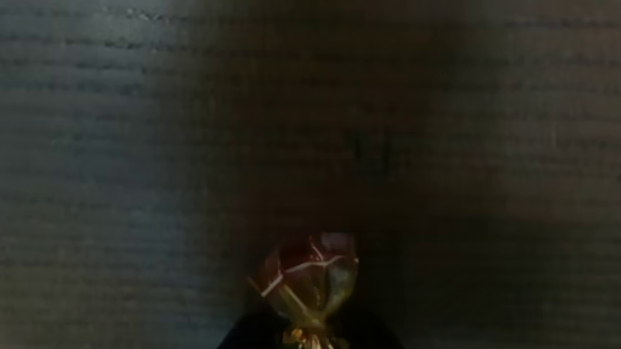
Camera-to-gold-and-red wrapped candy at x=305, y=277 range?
8.1cm.
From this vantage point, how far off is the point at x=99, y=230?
9.1cm.
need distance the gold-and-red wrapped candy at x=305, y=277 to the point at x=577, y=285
5.7cm.
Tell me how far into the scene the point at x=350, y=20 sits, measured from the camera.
7.6cm.
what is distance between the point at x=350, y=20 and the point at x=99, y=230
6.1cm.
